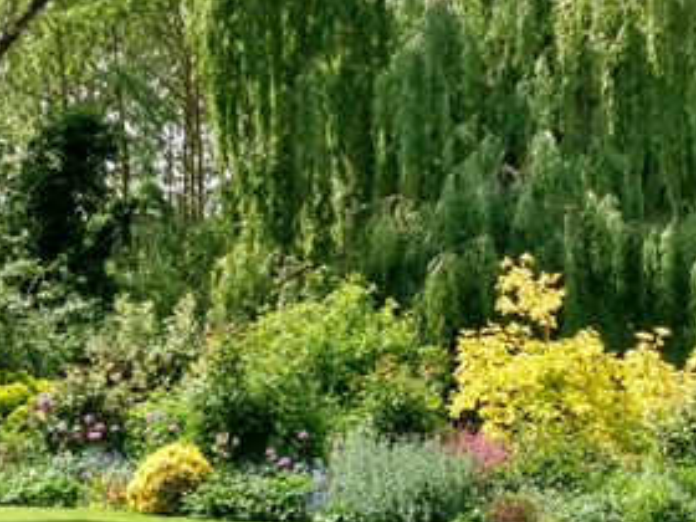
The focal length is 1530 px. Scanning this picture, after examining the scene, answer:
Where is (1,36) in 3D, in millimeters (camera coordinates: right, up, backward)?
(-5469, 3562, -24514)

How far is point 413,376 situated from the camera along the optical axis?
15.4 meters

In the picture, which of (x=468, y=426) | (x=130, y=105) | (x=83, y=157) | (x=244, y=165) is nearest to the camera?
(x=468, y=426)

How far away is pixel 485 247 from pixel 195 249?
229 inches

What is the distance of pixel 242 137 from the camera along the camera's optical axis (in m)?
18.3

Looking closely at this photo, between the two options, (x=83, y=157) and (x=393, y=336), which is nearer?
(x=393, y=336)

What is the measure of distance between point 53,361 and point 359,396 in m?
5.05

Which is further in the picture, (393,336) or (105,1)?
(105,1)

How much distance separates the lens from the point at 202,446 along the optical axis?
15.1m

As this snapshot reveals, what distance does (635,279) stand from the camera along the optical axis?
620 inches

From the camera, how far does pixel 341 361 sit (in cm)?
1566

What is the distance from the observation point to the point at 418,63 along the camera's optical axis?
16672mm

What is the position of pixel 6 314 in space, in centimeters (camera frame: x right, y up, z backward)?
(-428, -67, -1952)

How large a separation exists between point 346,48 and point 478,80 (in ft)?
5.81

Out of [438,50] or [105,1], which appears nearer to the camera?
[438,50]

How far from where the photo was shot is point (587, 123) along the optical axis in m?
16.7

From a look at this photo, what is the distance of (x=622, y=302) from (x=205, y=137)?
67.3ft

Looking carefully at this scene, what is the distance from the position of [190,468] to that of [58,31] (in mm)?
22954

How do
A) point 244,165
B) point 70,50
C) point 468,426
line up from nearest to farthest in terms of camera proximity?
point 468,426 → point 244,165 → point 70,50

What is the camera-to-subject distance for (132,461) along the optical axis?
1568cm

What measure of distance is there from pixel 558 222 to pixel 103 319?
23.5 ft

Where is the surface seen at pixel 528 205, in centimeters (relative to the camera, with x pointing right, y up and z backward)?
(188, 58, -1579)

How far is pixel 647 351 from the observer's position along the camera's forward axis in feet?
44.1
